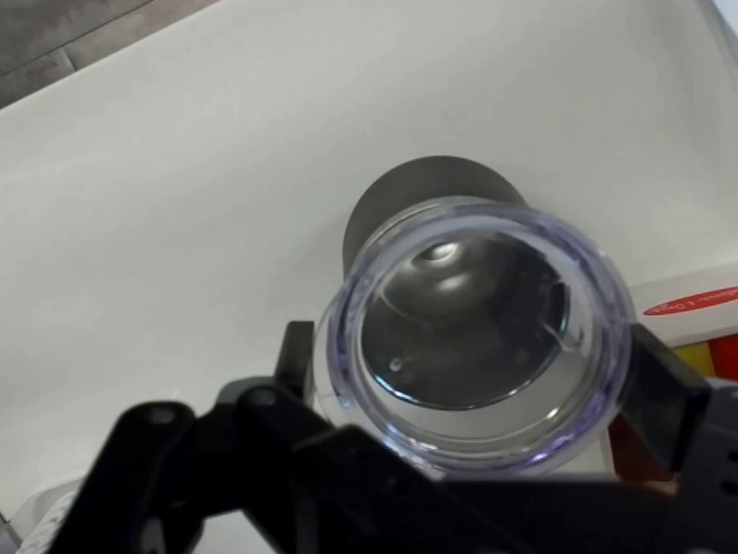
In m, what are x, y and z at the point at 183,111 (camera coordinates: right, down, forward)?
(-0.094, -0.084, 0.293)

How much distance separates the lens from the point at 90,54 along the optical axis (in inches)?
45.21

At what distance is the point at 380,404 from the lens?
0.166m

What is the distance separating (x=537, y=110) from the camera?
29.0 cm

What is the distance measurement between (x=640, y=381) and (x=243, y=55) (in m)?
0.232

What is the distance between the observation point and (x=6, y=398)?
35.0 centimetres

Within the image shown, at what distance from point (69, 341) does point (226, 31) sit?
0.198 m

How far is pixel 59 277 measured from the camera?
1.062ft

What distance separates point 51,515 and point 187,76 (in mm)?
275

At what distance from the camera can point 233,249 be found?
12.41 inches

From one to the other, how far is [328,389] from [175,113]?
19.5cm

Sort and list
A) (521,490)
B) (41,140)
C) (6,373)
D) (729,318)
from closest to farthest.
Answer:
(521,490) < (729,318) < (41,140) < (6,373)

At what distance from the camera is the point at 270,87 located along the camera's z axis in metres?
0.289

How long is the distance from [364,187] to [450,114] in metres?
0.056

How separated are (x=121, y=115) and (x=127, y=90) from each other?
0.044ft

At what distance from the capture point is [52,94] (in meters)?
0.292

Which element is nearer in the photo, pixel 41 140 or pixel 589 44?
pixel 589 44

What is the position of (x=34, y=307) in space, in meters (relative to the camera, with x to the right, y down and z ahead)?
(-0.193, 0.017, 0.330)

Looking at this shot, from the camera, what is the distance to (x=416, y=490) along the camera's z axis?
0.084 meters

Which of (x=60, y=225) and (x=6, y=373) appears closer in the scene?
(x=60, y=225)

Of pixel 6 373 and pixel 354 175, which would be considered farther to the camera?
pixel 6 373

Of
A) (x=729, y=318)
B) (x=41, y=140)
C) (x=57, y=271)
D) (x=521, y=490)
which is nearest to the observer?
(x=521, y=490)

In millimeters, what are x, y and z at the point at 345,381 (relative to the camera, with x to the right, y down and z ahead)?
(-7, 29, 160)
